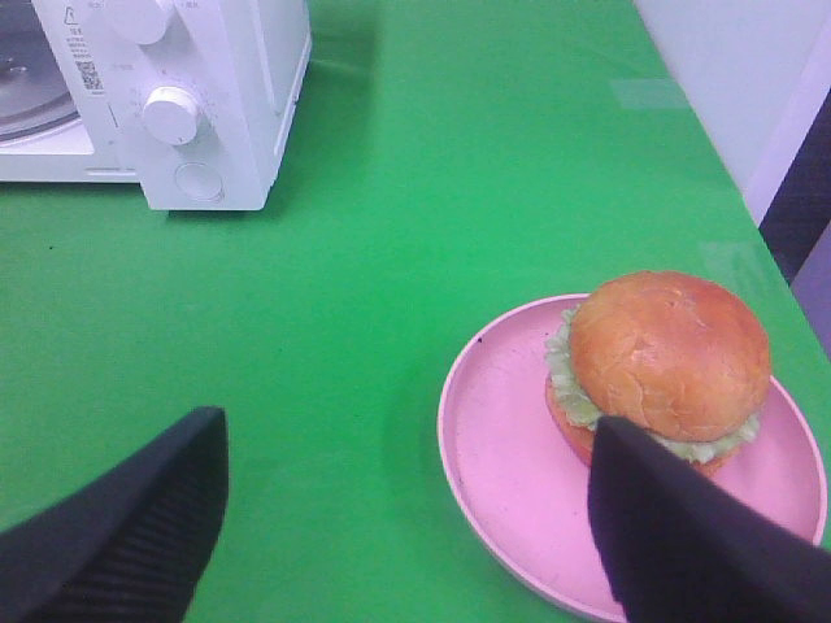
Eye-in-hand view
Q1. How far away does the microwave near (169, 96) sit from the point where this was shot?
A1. 0.434m

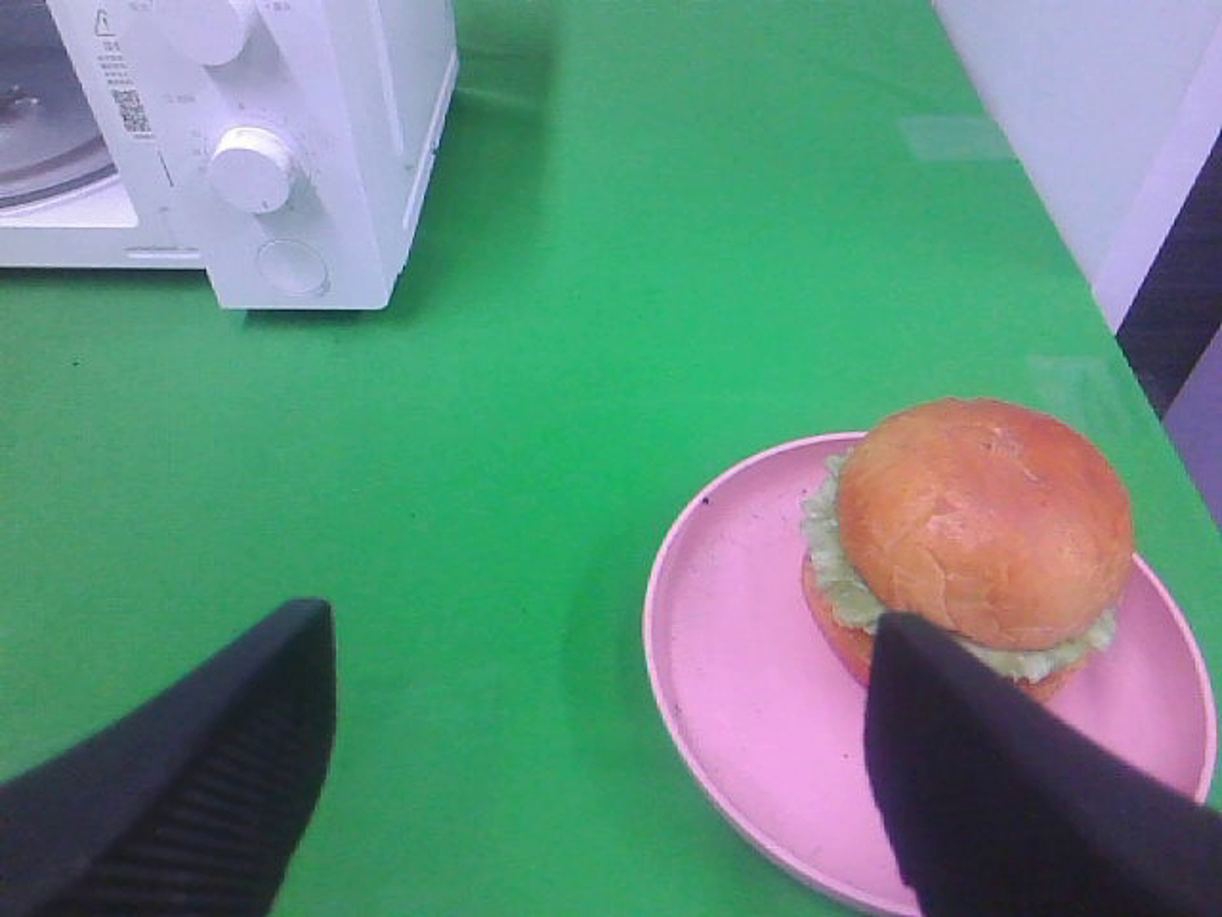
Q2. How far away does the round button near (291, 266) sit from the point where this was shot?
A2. 0.496m

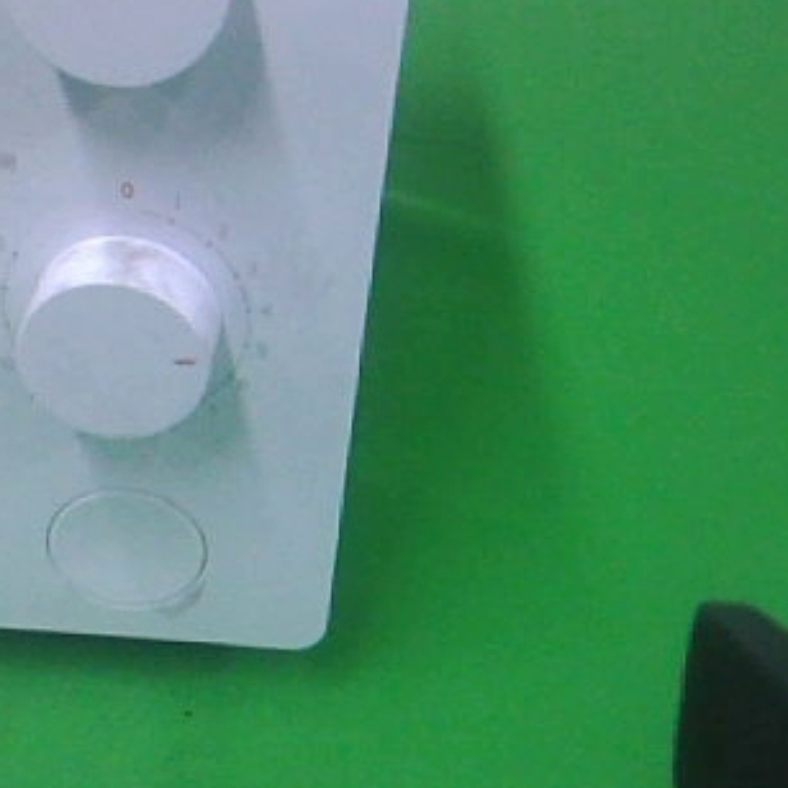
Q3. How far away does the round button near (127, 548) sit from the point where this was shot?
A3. 0.285m

